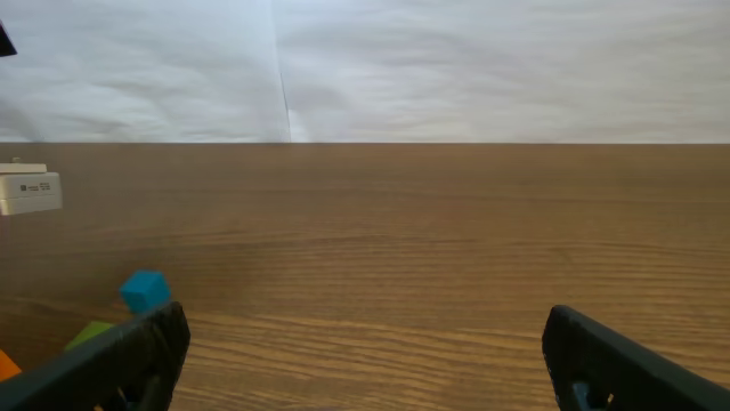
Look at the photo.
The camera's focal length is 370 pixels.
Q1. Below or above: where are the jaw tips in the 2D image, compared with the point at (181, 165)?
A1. In the 2D image, the jaw tips are below the point at (181, 165).

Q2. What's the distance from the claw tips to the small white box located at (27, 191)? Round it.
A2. Something like 24cm.

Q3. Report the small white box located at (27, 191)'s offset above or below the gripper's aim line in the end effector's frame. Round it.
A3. Move 2cm down.

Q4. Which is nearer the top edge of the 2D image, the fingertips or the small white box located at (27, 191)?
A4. The small white box located at (27, 191) is closer to the top edge than the fingertips.

